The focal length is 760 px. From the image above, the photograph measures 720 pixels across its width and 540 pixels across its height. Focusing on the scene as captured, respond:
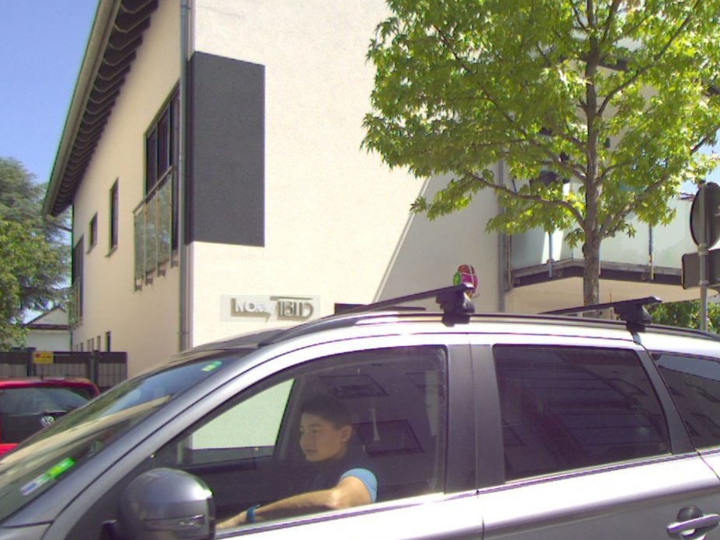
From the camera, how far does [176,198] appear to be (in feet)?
32.7

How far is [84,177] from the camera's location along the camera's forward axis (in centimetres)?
2080

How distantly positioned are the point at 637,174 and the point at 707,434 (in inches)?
213

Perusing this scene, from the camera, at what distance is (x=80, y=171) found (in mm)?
22205

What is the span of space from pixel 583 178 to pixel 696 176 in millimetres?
1302

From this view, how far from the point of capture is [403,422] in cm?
246

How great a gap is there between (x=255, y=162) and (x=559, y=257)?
168 inches

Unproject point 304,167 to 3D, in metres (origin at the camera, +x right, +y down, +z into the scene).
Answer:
(-0.71, -1.30, 10.54)

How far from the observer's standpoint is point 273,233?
10229 mm

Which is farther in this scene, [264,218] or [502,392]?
[264,218]

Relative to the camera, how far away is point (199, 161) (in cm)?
996

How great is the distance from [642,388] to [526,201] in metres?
3.65

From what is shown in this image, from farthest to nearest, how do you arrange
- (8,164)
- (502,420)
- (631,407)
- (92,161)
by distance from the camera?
(8,164), (92,161), (631,407), (502,420)

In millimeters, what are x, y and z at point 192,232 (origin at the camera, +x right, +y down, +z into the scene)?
(-2047, -422, 9825)

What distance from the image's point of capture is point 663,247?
36.2 feet

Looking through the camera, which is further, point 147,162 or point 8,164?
point 8,164

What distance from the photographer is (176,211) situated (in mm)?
9925

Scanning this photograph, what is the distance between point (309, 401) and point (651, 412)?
8.95ft

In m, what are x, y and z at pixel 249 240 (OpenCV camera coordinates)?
(-1.39, -0.35, 10.08)

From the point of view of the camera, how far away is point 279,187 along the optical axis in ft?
34.0

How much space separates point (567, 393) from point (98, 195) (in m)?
17.3

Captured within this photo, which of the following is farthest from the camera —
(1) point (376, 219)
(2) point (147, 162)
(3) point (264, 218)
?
(2) point (147, 162)
